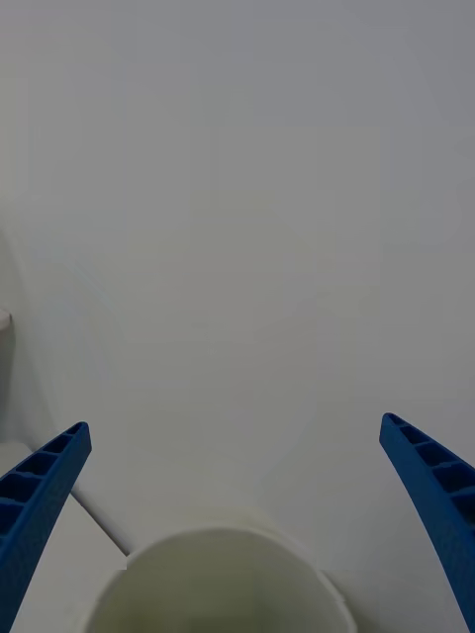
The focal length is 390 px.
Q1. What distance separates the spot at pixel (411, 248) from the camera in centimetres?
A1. 24.2 centimetres

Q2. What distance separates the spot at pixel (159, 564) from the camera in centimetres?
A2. 35.2 centimetres

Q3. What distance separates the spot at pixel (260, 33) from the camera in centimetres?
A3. 27.1 centimetres

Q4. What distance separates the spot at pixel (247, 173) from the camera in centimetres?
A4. 31.1 centimetres

